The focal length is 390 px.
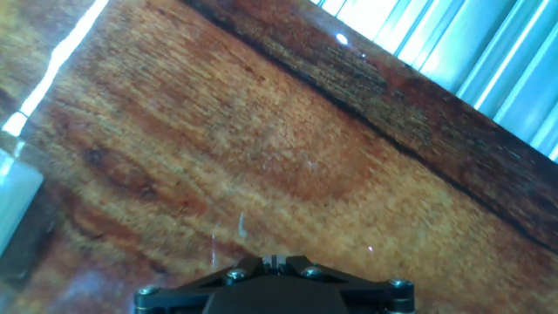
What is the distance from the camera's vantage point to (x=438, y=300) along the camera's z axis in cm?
35.6

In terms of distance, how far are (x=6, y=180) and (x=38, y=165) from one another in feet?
0.139

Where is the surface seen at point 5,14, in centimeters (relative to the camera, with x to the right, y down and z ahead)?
(-24.5, -12.4, 34.9)

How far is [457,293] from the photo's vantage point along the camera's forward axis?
355 mm

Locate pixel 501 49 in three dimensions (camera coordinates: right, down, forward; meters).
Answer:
(0.192, -0.091, 0.346)

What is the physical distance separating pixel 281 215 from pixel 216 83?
132 mm

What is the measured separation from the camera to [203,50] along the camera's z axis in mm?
348

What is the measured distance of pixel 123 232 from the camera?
1.172ft

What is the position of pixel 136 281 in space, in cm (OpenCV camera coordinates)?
(-13.2, 11.6, 36.0)

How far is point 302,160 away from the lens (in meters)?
0.352

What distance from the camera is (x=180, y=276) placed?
0.358 metres

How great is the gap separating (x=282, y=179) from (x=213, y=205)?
67 millimetres

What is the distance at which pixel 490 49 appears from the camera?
1.136 feet

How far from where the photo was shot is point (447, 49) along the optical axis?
1.137ft

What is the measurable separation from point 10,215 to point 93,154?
0.084 metres

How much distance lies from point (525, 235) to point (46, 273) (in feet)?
1.417

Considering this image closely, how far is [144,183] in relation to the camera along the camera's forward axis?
1.165 ft

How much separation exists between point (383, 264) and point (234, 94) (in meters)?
0.202
